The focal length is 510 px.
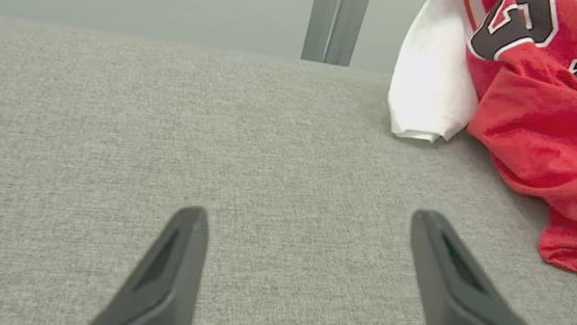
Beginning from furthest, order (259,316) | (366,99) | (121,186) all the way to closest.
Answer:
(366,99)
(121,186)
(259,316)

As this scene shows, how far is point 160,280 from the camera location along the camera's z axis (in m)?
0.09

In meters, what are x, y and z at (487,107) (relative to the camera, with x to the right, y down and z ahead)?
(0.122, -0.034, 0.311)

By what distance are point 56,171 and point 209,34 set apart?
1.670 ft

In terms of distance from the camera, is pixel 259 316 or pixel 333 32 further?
pixel 333 32

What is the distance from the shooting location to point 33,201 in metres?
0.22

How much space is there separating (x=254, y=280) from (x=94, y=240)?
68 mm

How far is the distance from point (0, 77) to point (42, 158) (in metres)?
0.09

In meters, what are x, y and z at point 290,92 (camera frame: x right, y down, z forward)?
(0.002, -0.048, 0.357)

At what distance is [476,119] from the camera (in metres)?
0.32

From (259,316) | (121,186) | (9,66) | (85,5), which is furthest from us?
(85,5)

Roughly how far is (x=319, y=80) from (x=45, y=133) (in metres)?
0.20

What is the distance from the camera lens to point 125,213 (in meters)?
0.22

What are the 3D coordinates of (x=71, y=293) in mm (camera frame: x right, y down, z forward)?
(-80, 49, 185)

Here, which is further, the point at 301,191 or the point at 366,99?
the point at 366,99

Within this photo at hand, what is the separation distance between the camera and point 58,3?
664 mm

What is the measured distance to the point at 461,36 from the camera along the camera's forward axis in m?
0.34

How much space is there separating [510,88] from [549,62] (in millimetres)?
27

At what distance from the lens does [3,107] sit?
0.886 feet

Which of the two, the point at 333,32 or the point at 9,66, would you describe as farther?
the point at 333,32

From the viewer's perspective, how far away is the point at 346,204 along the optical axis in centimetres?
26.1

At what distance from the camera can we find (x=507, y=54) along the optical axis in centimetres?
29.9

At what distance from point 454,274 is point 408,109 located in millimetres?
249
